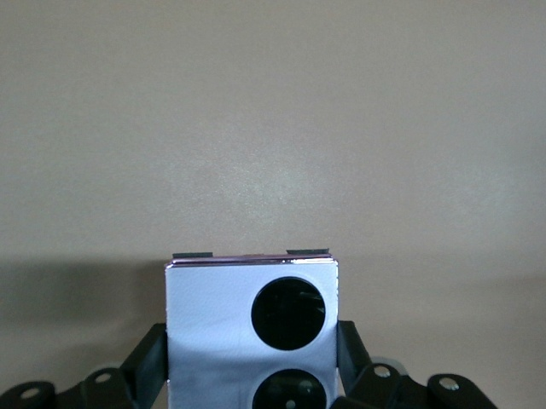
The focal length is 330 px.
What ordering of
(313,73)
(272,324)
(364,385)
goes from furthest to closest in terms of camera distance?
(313,73), (272,324), (364,385)

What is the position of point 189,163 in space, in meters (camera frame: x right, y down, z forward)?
(-0.050, -0.026, 0.191)

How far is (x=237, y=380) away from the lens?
0.134m

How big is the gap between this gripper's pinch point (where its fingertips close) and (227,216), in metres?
0.067

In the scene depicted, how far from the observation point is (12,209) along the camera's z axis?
0.166m

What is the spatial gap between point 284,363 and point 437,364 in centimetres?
14.6

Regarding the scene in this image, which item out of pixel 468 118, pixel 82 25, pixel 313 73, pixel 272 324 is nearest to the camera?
pixel 272 324

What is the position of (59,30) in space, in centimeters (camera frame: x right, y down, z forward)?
(-11.7, -9.6, 17.7)

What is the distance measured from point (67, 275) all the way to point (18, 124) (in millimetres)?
82

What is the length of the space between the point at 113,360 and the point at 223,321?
0.084 m

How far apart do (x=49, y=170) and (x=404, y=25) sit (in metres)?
0.249

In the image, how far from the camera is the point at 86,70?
179mm

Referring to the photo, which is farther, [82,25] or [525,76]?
[525,76]

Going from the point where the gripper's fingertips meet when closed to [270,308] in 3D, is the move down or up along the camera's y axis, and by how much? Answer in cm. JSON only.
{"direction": "up", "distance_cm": 2.1}

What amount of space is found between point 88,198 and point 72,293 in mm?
50

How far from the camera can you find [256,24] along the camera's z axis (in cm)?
20.7

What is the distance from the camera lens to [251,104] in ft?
0.666

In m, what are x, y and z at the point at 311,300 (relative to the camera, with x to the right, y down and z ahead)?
(0.015, 0.038, 0.136)

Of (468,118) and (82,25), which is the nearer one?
(82,25)

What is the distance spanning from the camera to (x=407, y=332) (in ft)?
0.727

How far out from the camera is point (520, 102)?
0.860 feet

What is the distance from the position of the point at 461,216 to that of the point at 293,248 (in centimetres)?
13.1

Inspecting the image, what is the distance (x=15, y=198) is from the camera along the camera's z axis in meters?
0.167

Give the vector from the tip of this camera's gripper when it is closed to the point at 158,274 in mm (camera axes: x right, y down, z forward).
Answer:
(-55, -25, 19)

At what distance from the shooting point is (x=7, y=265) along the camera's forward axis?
0.164m

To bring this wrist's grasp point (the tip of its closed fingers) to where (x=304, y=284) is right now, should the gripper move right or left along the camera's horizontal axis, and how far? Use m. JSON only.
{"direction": "right", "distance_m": 0.022}
